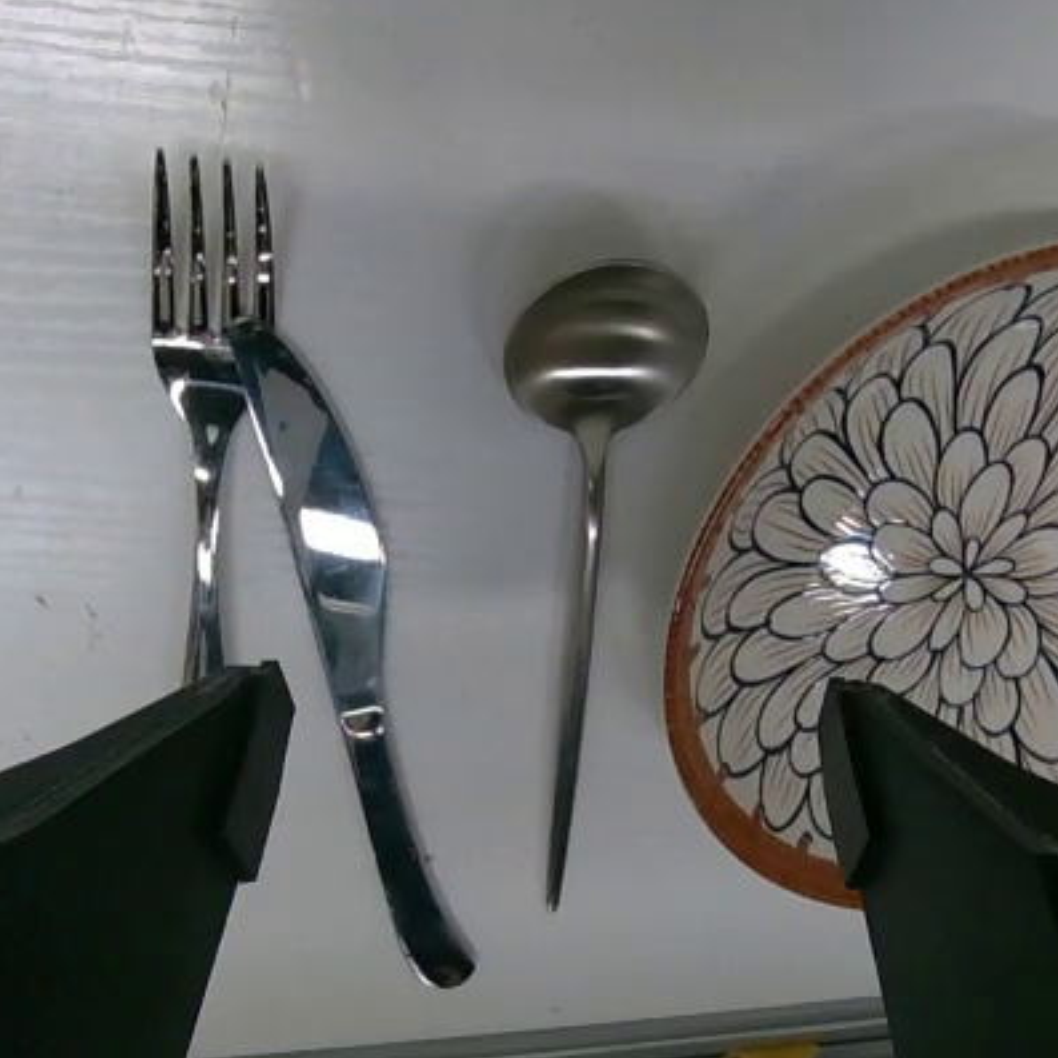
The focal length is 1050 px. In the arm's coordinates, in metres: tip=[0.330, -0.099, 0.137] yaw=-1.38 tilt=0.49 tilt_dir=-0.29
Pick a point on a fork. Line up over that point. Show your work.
Fork: pixel (209, 329)
Where the gripper would land: (444, 430)
Gap right in the image ≈ -0.052 m
Gap up in the image ≈ 0.028 m
Image right, in the arm's axes = (cos(yaw), sin(yaw)) = (cos(-1.38), sin(-1.38)) = (0.190, -0.982)
Image up, in the arm's axes = (-sin(yaw), cos(yaw)) = (0.982, 0.190)
Move = gap right * image right + gap up * image up = -0.052 * (0.190, -0.982) + 0.028 * (0.982, 0.190) = (0.018, 0.056) m
New position = tip + move = (0.330, -0.099) + (0.018, 0.056) = (0.348, -0.043) m
Length of the move = sqrt(0.018^2 + 0.056^2) = 0.059 m
Already lined up (within 0.02 m)? 0.059 >= 0.02, so no
